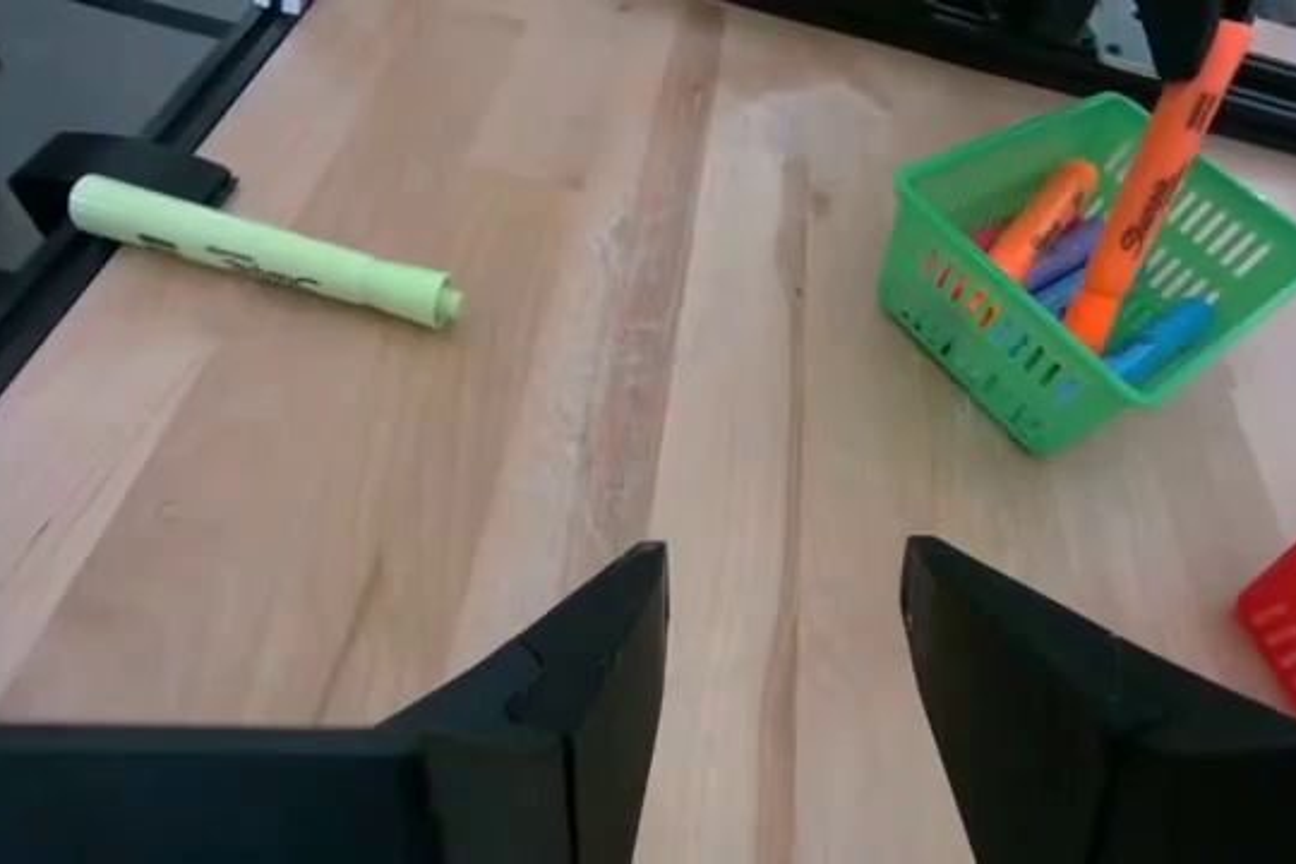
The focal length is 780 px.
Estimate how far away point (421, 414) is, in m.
0.24
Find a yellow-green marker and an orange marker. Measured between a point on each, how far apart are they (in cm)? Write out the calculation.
Yellow-green marker: pixel (265, 248), depth ~ 24.4 cm
Orange marker: pixel (1155, 174), depth ~ 24.6 cm
Gap across the image ~ 28.3 cm
Depth gap = 24.6 - 24.4 = 0.2 cm
Straight-line distance = sqrt(gap across the image**2 + depth gap**2) = sqrt(28.3**2 + 0.2**2) = 28.3 cm
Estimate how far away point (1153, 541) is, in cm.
26.8
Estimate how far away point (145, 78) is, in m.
1.42
